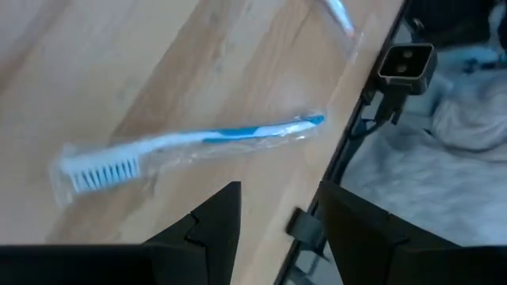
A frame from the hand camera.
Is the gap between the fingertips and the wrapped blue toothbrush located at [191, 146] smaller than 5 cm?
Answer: no
